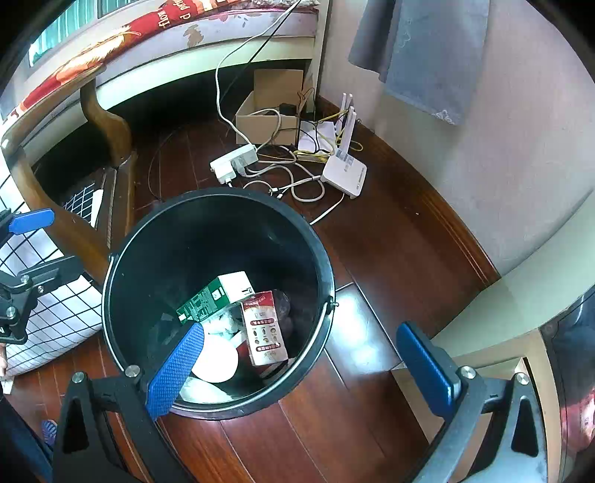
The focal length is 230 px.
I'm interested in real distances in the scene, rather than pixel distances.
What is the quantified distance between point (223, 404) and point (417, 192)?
66.3 cm

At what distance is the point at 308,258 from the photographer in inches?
9.13

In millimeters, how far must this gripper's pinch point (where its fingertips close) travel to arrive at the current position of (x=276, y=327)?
210

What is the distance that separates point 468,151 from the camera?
0.38 metres

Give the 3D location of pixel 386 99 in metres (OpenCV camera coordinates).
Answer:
(0.258, -0.473, 0.527)

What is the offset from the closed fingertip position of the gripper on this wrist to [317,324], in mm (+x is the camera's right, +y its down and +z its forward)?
(13, 19, 50)

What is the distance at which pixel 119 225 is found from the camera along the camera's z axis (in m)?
0.40

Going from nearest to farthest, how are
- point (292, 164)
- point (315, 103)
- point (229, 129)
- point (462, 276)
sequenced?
1. point (462, 276)
2. point (292, 164)
3. point (229, 129)
4. point (315, 103)

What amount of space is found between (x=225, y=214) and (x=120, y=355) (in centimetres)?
20.4

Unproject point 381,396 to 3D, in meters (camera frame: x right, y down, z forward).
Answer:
(0.156, 0.267, 0.357)

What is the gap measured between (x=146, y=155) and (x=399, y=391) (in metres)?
1.06

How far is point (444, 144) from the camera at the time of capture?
43.8 cm

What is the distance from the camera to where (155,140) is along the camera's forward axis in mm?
712

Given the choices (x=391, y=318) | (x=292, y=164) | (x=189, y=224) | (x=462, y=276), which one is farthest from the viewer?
(x=292, y=164)

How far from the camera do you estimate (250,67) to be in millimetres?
631

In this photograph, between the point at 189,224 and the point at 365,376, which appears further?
the point at 365,376

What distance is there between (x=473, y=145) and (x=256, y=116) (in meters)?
0.60

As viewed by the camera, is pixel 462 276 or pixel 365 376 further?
pixel 462 276

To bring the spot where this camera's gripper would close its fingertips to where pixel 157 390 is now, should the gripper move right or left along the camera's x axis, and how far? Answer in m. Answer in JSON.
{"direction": "left", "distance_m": 0.052}

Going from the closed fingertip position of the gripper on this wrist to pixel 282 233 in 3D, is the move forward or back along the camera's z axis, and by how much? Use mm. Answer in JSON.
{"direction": "forward", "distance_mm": 136}

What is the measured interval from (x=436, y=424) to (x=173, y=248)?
1.681 ft

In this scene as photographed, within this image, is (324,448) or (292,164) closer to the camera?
(324,448)

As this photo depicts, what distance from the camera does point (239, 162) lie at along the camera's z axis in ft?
1.89

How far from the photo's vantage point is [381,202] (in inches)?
23.16

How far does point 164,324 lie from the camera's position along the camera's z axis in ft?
0.91

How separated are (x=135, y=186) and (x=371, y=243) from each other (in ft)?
2.43

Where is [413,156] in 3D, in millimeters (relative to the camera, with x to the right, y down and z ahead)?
(327, -289, 554)
